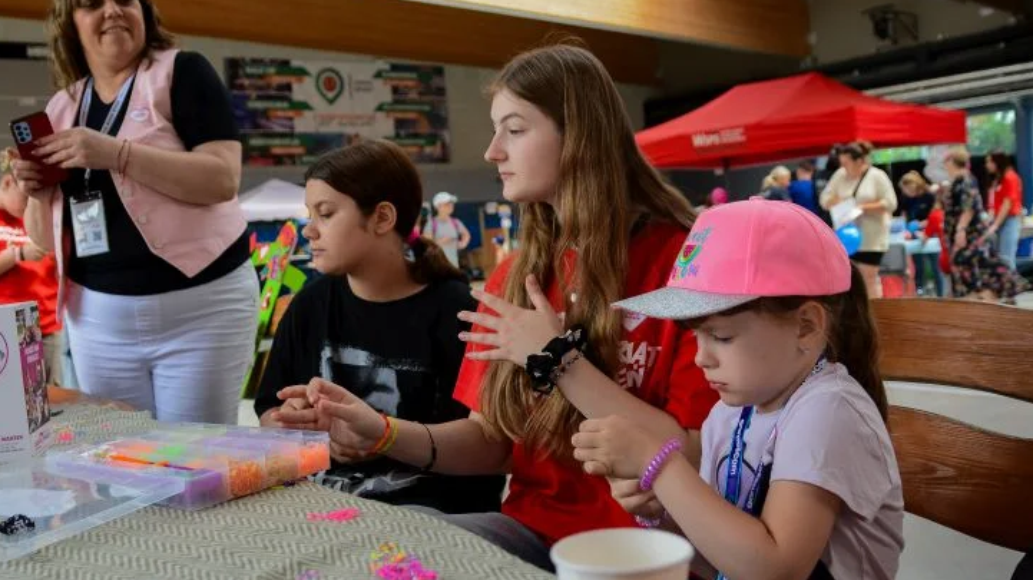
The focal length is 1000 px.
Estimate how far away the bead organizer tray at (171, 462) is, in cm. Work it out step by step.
Opposite edges: (48, 462), (330, 462)
Actual size: about 33.8 cm
Size in pixels = 330 - 48 = 282 px
Depth = focal length * actual size / size in pixels = 1000 * 33.8 / 282 = 119.9 cm
